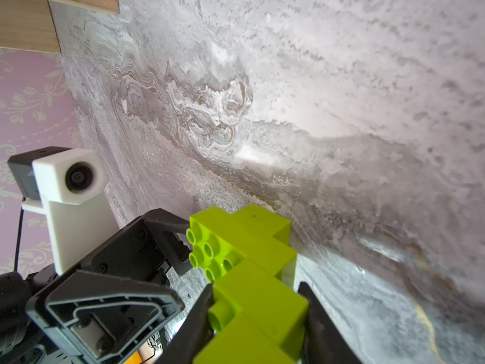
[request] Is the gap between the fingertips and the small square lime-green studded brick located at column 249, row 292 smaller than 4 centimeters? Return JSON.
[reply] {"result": true}
